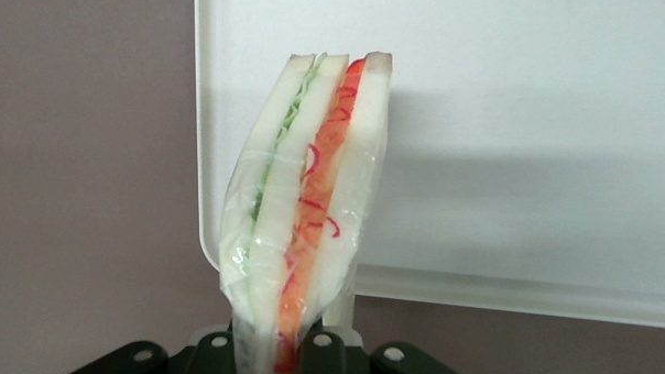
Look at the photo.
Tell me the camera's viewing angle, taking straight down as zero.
approximately 17°
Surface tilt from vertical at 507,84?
approximately 90°
